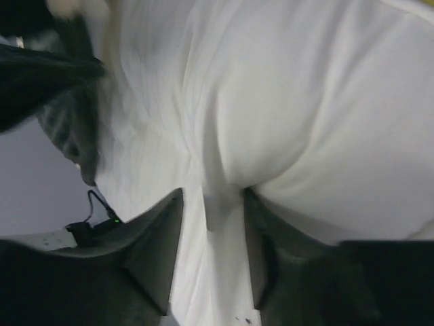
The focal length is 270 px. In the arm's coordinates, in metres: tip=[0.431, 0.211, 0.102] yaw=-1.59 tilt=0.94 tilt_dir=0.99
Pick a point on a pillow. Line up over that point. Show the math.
Pillow: pixel (271, 102)
Going straight down, the gripper lands at: (230, 186)
Offset right in the picture ≈ 0.020 m
Offset up in the picture ≈ 0.051 m
Picture right, in the arm's axes = (cos(yaw), sin(yaw)) = (cos(-1.59), sin(-1.59)) = (-0.019, -1.000)
Picture up, in the arm's axes = (-sin(yaw), cos(yaw)) = (1.000, -0.019)
Move = offset right × picture right + offset up × picture up = 0.020 × (-0.019, -1.000) + 0.051 × (1.000, -0.019) = (0.051, -0.021) m
Target = tip + move = (0.431, 0.211) + (0.051, -0.021) = (0.482, 0.190) m
Length of the move = √(0.051² + (-0.021)²) = 0.055 m
Already lined up (within 0.02 m)? 0.055 ≥ 0.02, so no
